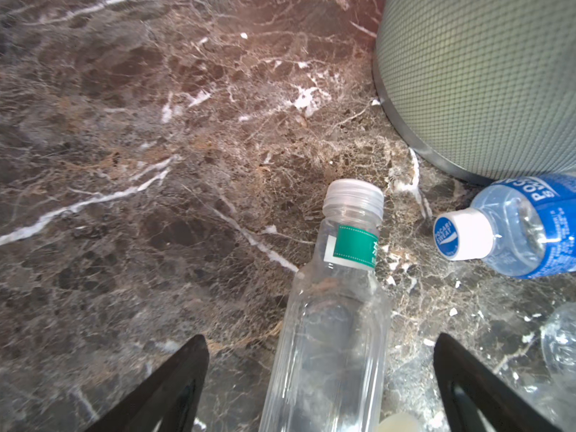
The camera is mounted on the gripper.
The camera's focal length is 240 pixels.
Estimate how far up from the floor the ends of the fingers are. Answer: 8.7 cm
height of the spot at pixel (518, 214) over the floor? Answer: 5.5 cm
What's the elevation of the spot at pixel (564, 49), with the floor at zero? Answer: 11.1 cm
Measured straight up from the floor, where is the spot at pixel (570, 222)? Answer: 6.5 cm
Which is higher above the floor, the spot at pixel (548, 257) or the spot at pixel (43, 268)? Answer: the spot at pixel (548, 257)
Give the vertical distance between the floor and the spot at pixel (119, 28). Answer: 0.0 cm
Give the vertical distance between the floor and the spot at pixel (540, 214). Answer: 6.3 cm
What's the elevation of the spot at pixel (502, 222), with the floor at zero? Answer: 4.7 cm
